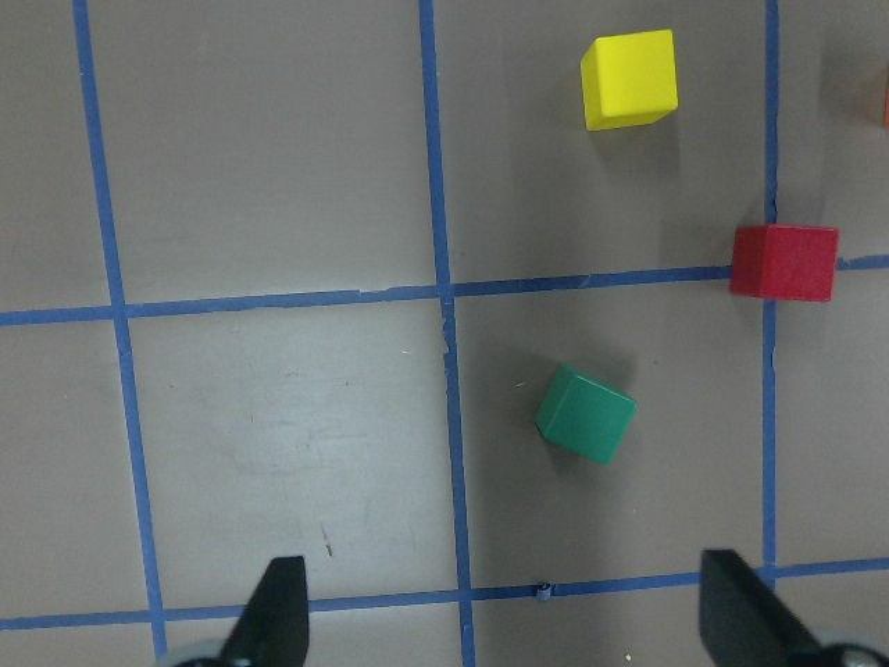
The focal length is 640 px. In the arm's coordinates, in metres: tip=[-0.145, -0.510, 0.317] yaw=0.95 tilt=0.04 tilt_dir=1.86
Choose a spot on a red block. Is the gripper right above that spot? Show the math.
Red block: pixel (782, 260)
Where the gripper would land: (457, 379)
Gap right in the image ~ 0.213 m
Gap up in the image ~ 0.082 m
Image right, in the arm's axes = (cos(yaw), sin(yaw)) = (cos(0.95), sin(0.95)) = (0.582, 0.813)
Image up, in the arm's axes = (-sin(yaw), cos(yaw)) = (-0.813, 0.582)
Move = gap right * image right + gap up * image up = 0.213 * (0.582, 0.813) + 0.082 * (-0.813, 0.582) = (0.057, 0.221) m
Goal = tip + move = (-0.145, -0.510) + (0.057, 0.221) = (-0.088, -0.289) m
Length of the move = sqrt(0.057**2 + 0.221**2) = 0.228 m
Lined up (within 0.02 m)? 0.228 >= 0.02, so no
